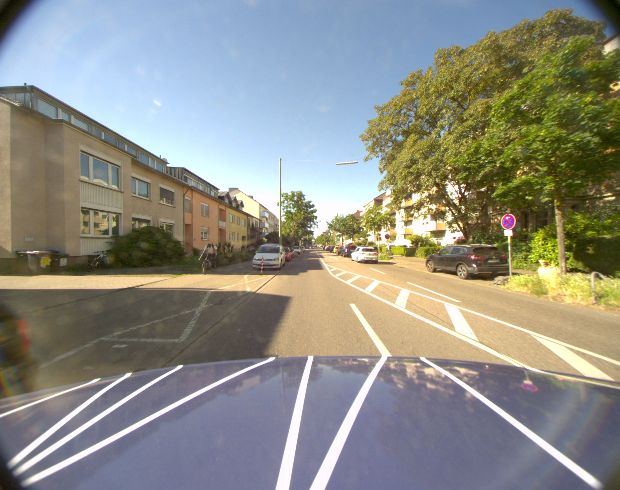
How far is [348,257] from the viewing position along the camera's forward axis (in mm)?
29139

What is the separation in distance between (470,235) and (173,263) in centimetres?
2146

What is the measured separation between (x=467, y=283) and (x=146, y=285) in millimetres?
13612

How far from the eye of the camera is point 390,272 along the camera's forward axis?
43.4 feet

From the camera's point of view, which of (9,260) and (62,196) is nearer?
(9,260)

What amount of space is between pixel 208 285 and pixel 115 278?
5.25m

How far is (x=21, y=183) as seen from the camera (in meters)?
10.2

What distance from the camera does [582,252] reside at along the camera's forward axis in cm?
934

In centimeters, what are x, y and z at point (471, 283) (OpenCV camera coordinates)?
(712, 160, 970)

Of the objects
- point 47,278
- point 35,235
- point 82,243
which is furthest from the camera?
point 82,243

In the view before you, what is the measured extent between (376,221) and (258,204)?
39.2 meters

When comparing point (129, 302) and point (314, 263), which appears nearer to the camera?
point (129, 302)

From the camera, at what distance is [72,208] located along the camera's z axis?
11.4 meters

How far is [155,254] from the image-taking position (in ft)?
47.9

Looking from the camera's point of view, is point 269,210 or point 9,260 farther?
point 269,210

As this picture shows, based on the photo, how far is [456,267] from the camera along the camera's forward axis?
10.5 meters

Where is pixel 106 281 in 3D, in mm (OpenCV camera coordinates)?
(-8936, 1464, 9512)

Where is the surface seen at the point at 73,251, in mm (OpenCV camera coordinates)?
(-12538, 188, 11494)

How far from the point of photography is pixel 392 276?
37.9 ft

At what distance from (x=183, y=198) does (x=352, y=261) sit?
61.7ft

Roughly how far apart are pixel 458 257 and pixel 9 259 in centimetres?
2075

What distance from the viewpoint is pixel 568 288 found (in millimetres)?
6483

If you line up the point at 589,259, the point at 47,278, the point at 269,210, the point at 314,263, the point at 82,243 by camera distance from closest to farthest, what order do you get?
1. the point at 589,259
2. the point at 47,278
3. the point at 82,243
4. the point at 314,263
5. the point at 269,210
